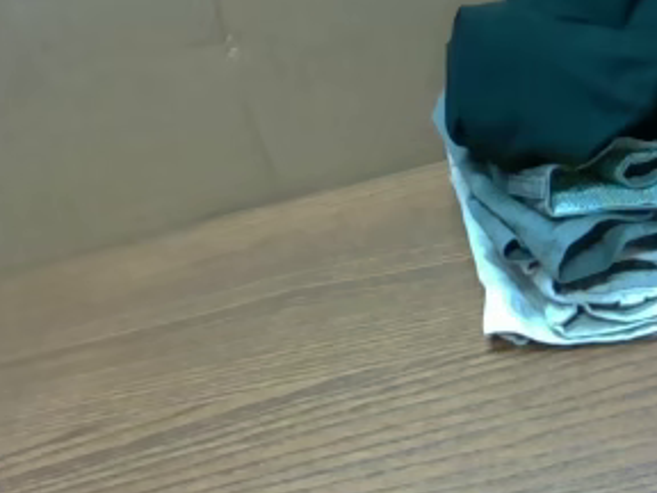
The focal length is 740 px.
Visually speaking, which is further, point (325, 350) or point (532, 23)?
point (325, 350)

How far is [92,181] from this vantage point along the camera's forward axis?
64.3cm

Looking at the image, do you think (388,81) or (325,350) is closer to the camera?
(325,350)

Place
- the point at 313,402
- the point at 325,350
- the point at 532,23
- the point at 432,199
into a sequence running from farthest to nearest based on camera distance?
the point at 432,199, the point at 325,350, the point at 313,402, the point at 532,23

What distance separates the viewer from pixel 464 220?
53.0cm

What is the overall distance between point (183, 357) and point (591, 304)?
251 millimetres

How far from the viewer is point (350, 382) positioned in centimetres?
41.0

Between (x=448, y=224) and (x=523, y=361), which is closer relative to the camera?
(x=523, y=361)

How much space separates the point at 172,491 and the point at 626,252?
0.840 ft

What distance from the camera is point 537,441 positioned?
13.23 inches

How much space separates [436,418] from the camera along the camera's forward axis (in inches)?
14.44

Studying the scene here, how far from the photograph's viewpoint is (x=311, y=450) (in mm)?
372

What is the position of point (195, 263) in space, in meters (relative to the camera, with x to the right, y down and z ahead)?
(-0.107, 0.013, 0.594)

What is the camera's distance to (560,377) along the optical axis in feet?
1.200

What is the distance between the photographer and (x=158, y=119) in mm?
615

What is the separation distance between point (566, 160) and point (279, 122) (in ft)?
1.036

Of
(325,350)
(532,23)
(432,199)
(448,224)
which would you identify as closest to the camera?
(532,23)

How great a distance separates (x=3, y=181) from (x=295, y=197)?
0.839 feet

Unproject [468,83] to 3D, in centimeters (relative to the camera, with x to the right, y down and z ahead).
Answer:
(7.4, -8.6, 38.8)

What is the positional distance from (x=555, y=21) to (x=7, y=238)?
0.517 meters

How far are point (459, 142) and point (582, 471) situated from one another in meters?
0.183

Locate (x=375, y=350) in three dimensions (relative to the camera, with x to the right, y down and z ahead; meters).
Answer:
(0.027, 0.059, 0.428)

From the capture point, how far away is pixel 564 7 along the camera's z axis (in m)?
0.463
